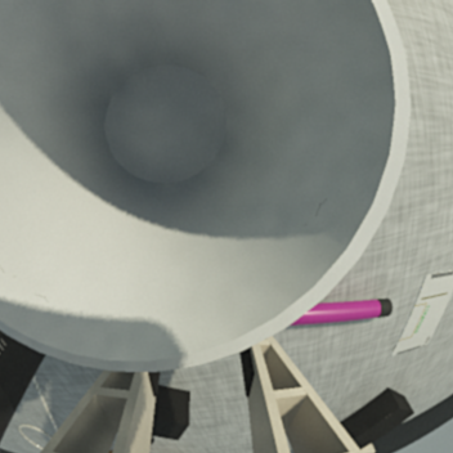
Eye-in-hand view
Prompt: Operator check: the marker near (345, 312) left or right of TCP?
A. right
B. left
Response: A. right

Prompt: Say the move that gets the fingers lined up with pixel (62, 104).
A. right 4.8 centimetres / down 8.2 centimetres
B. left 4.8 centimetres / down 8.2 centimetres
C. right 4.8 centimetres / up 8.2 centimetres
D. left 4.8 centimetres / up 8.2 centimetres
Response: D. left 4.8 centimetres / up 8.2 centimetres

Prompt: Left of the end effector or right of it, where's the card?
A. right
B. left
Response: A. right

Prompt: Quick check: fingertips to the box near (377, 417), along the approach axis, how far (cm)?
Response: 1.8 centimetres

